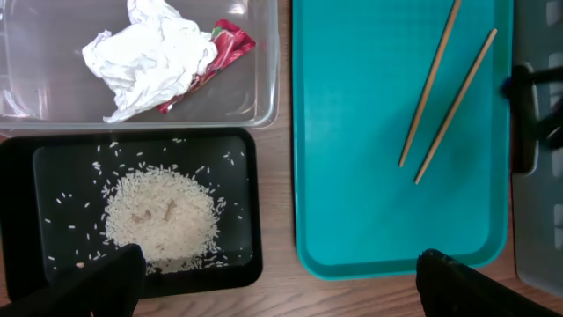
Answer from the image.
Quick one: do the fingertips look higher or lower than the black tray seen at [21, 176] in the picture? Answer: lower
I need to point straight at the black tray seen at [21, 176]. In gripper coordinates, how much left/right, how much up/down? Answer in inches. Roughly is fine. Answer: left: 12 inches, down: 3 inches
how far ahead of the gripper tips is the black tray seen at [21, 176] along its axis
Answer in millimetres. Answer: about 206 millimetres
